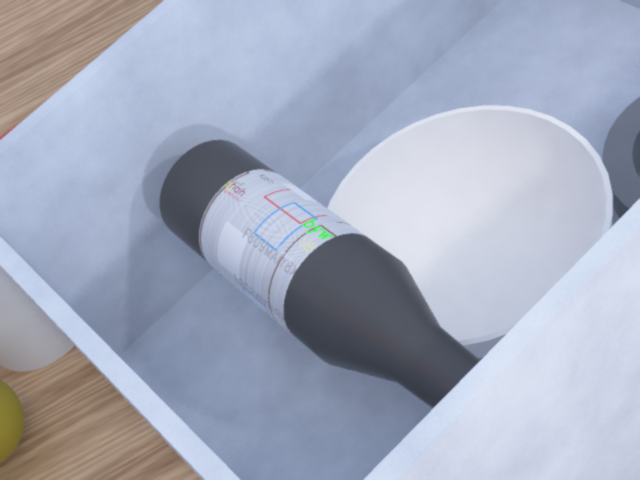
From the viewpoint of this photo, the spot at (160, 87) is 64 centimetres away.
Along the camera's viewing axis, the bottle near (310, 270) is 55 centimetres out.
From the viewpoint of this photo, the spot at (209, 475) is 44 centimetres away.
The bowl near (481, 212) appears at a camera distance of 68 centimetres.
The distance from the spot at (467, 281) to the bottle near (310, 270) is 14 centimetres.
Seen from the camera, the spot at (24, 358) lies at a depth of 72 centimetres.
